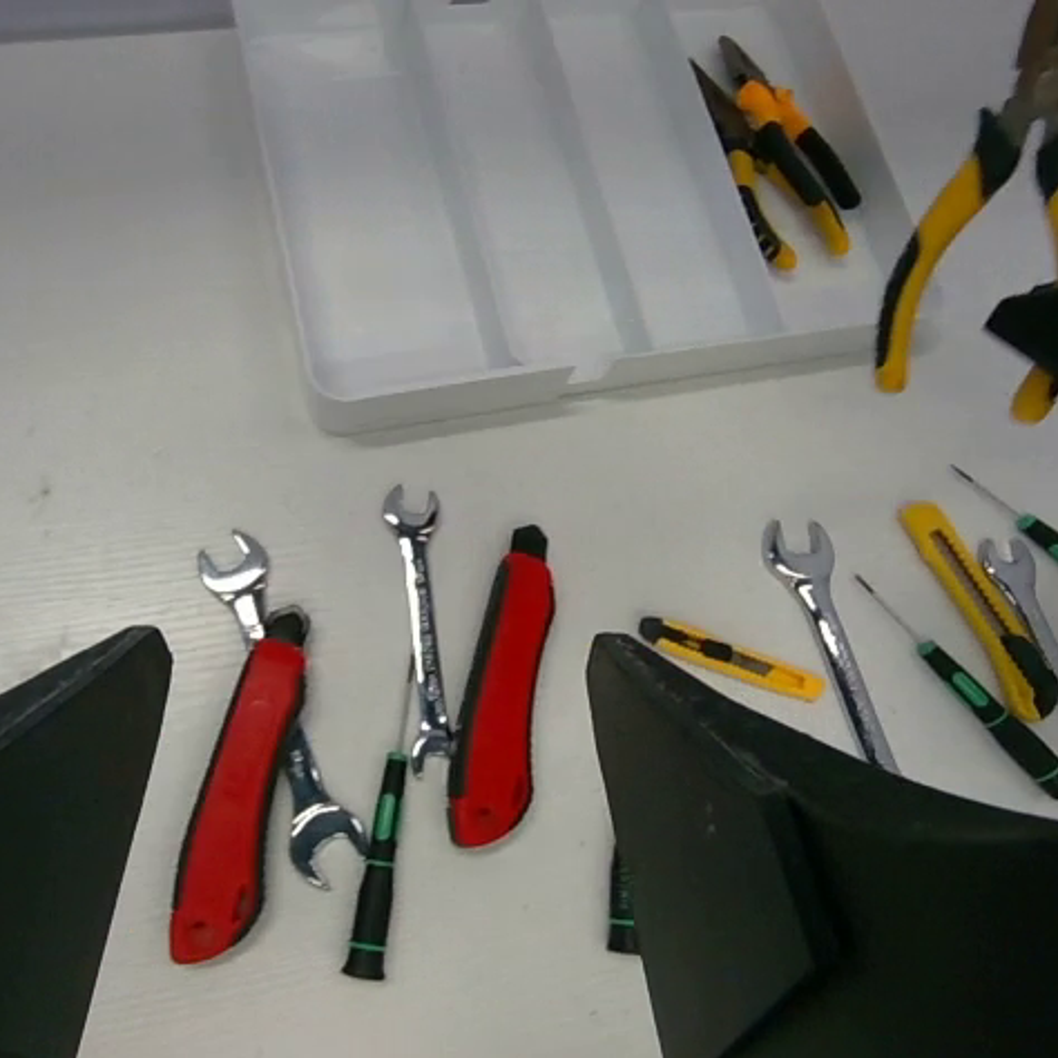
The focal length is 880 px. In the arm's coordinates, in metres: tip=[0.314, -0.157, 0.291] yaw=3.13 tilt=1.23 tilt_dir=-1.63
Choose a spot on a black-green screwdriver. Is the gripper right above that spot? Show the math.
Black-green screwdriver: at (1012, 735)
Going straight down, the gripper lands at: (316, 780)
Error right in the picture ≈ 0.352 m
Error up in the picture ≈ 0.026 m
Picture right, in the arm's axes = (cos(yaw), sin(yaw)) = (cos(3.13), sin(3.13)) = (-1.000, 0.012)
Picture up, in the arm's axes = (-sin(yaw), cos(yaw)) = (-0.012, -1.000)
Move = error right * picture right + error up * picture up = 0.352 * (-1.000, 0.012) + 0.026 * (-0.012, -1.000) = (-0.352, -0.022) m
New position = tip + move = (0.314, -0.157) + (-0.352, -0.022) = (-0.038, -0.179) m
Length of the move = sqrt((-0.352)^2 + (-0.022)^2) = 0.353 m
Lined up (within 0.02 m)? 0.353 >= 0.02, so no
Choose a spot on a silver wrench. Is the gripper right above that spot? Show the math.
Silver wrench: at (411, 525)
Going straight down, the gripper lands at: (316, 780)
Error right in the picture ≈ 0.044 m
Error up in the picture ≈ 0.127 m
Picture right, in the arm's axes = (cos(yaw), sin(yaw)) = (cos(3.13), sin(3.13)) = (-1.000, 0.012)
Picture up, in the arm's axes = (-sin(yaw), cos(yaw)) = (-0.012, -1.000)
Move = error right * picture right + error up * picture up = 0.044 * (-1.000, 0.012) + 0.127 * (-0.012, -1.000) = (-0.046, -0.126) m
New position = tip + move = (0.314, -0.157) + (-0.046, -0.126) = (0.268, -0.283) m
Length of the move = sqrt((-0.046)^2 + (-0.126)^2) = 0.134 m
Lined up (within 0.02 m)? 0.134 >= 0.02, so no
